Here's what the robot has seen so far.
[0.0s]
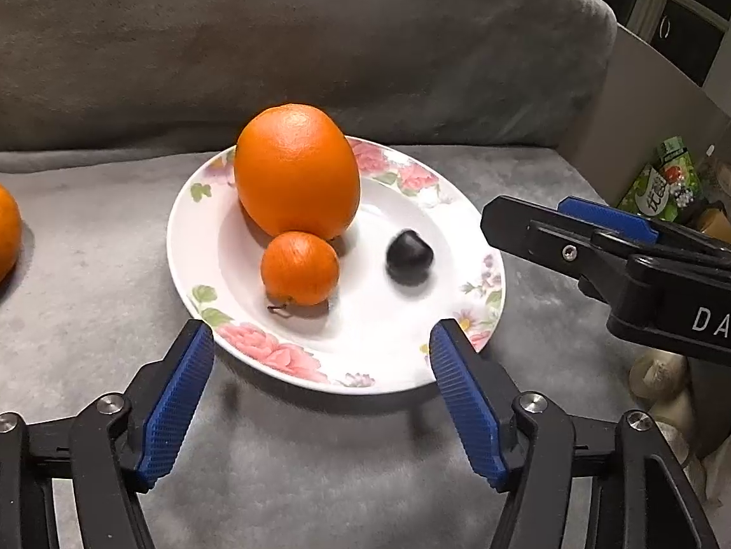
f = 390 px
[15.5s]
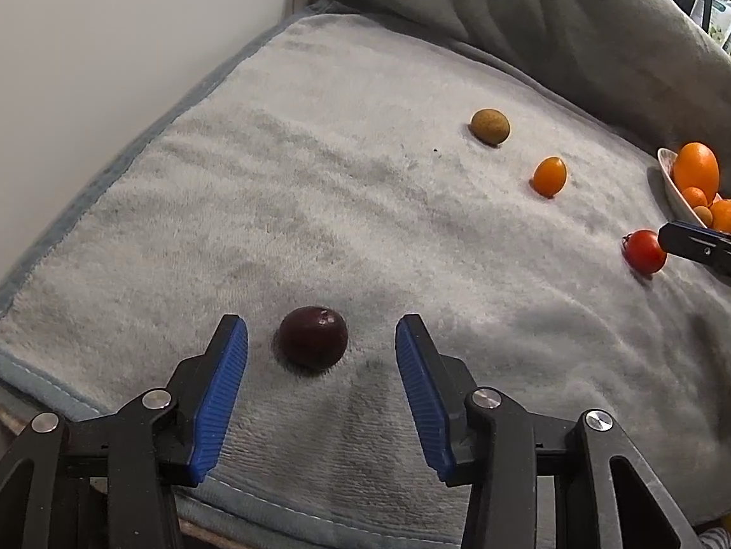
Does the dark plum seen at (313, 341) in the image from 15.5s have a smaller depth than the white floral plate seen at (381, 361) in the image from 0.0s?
yep
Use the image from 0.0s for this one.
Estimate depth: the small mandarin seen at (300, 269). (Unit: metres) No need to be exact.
0.18 m
